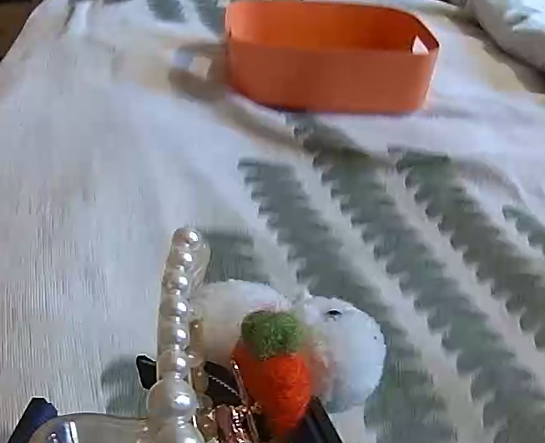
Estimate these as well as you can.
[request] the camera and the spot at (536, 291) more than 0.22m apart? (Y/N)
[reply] Y.
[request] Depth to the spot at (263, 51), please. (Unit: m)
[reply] Estimated at 0.423m.
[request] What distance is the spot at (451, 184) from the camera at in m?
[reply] Approximately 0.394m.
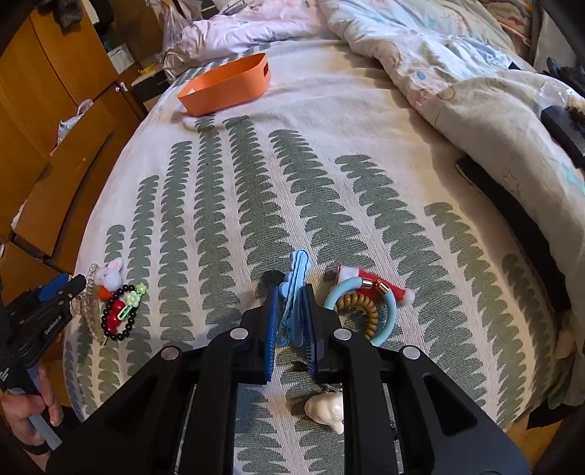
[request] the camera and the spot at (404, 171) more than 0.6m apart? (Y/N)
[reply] N.
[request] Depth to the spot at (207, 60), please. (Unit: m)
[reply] Estimated at 0.650m.
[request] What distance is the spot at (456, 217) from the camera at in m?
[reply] Approximately 0.201m.
